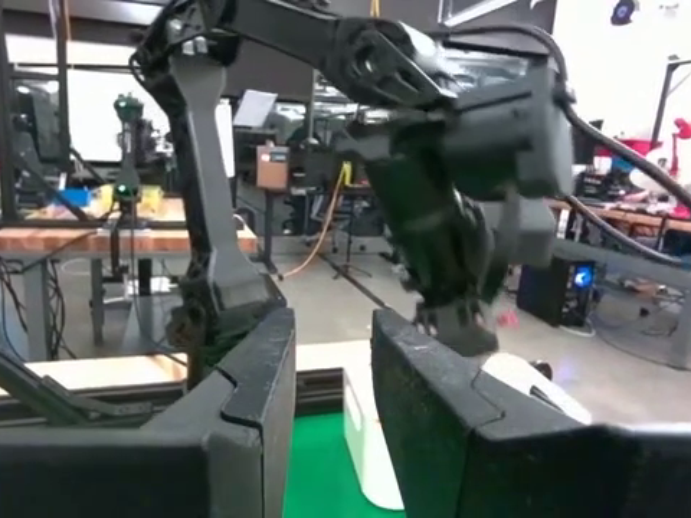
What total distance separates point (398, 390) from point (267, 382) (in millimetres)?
28

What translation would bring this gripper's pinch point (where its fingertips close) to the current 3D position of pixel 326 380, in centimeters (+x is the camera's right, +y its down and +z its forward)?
(-2.3, 12.5, 43.8)

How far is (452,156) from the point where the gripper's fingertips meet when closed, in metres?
0.22

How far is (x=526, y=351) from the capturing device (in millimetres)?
2849

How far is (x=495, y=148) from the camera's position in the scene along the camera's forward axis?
0.935 feet

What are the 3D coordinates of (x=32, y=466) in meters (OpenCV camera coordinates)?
(-0.024, 0.016, 0.033)

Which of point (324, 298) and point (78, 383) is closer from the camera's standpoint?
point (78, 383)

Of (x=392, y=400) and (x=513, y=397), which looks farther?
(x=392, y=400)

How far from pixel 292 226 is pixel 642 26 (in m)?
3.52

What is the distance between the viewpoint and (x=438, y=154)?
1.017 feet

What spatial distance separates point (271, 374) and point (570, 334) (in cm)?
348.1

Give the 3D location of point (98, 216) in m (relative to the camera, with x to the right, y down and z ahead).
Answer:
(-0.813, -0.140, 1.455)

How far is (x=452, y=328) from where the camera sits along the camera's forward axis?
12.90 inches

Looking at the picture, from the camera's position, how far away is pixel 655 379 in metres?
2.66

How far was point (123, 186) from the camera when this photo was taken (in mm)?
1361

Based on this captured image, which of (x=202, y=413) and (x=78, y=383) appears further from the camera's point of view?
(x=78, y=383)

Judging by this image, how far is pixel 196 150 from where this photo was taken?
1.484 feet

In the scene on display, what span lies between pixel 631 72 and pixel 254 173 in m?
3.47

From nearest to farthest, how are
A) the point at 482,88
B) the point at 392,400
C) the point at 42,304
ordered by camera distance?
1. the point at 392,400
2. the point at 482,88
3. the point at 42,304

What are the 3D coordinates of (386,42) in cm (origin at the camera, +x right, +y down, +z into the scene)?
(2.6, -14.2, 30.8)

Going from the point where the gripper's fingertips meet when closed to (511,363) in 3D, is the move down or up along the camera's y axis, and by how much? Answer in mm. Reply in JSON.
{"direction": "down", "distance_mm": 93}

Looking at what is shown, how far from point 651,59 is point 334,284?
3.33 metres

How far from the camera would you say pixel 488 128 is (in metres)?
0.29

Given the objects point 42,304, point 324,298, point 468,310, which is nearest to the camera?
point 468,310

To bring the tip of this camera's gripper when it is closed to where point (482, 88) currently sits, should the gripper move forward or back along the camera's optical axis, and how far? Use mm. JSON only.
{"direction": "forward", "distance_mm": 188}

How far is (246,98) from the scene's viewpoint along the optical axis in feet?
13.36

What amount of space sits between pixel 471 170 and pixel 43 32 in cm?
424.9
